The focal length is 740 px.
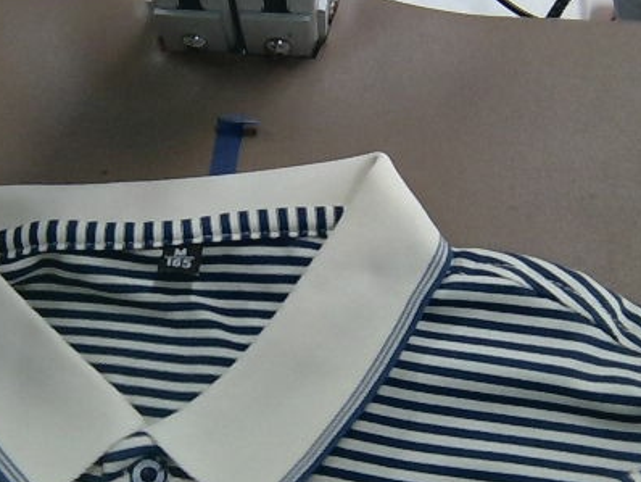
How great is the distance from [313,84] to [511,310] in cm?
11.5

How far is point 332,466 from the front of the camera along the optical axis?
23.0cm

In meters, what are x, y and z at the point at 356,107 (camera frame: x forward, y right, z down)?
(0.288, 0.014, -0.051)

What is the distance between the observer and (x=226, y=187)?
0.269 metres

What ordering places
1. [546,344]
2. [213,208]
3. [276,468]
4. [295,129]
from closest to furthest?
[276,468] → [546,344] → [213,208] → [295,129]

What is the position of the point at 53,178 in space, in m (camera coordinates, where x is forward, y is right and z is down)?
(0.280, -0.102, -0.024)

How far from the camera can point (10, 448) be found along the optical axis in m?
0.226

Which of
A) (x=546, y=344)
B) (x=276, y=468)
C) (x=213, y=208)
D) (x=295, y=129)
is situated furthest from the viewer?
(x=295, y=129)

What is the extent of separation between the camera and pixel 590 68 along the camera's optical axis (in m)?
0.292

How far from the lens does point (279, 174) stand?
272 millimetres

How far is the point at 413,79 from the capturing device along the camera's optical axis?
0.960 feet

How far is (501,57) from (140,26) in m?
0.145

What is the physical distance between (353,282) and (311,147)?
61mm

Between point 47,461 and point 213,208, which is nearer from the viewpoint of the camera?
point 47,461

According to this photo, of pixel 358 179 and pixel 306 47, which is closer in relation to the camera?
pixel 358 179

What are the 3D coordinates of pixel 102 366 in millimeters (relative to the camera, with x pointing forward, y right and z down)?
(246, -74, 42)

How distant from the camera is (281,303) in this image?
25.5 centimetres

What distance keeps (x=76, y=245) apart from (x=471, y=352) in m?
0.138

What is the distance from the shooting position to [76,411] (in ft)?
0.760

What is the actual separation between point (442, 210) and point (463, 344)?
0.052 metres

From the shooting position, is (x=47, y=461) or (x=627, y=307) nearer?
(x=47, y=461)

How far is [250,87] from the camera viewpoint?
11.50 inches
